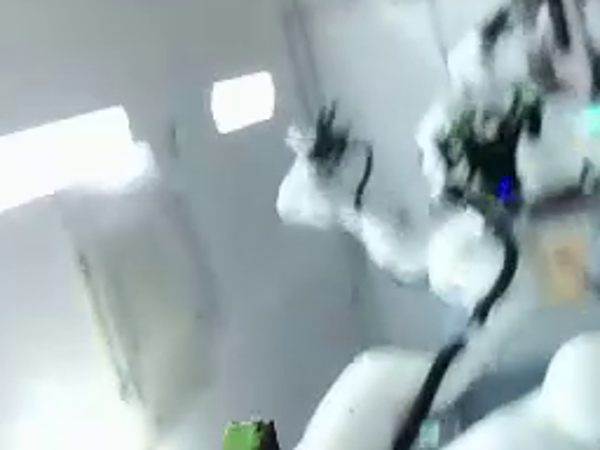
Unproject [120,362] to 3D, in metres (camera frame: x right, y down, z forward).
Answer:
(-0.648, 0.482, 2.995)

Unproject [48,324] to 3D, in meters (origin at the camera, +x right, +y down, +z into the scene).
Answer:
(-0.811, 0.313, 2.656)

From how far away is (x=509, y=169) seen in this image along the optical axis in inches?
46.27

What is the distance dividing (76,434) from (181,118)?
1.844 metres

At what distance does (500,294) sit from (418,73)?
5657mm

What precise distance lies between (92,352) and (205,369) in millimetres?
836

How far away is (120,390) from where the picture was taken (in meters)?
2.955

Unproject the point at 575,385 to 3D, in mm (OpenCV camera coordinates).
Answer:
(290, 174, 869)

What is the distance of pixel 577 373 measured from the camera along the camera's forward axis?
874mm

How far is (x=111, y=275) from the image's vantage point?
309.8 centimetres

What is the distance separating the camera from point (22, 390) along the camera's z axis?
243.5cm

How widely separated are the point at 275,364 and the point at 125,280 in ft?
4.554

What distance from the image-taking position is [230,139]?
4590mm

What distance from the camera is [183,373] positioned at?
3.410 meters

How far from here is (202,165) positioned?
416.1 centimetres

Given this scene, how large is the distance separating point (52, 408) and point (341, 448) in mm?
1739

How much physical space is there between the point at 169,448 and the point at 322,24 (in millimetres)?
4420

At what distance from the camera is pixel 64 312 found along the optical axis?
2.757m
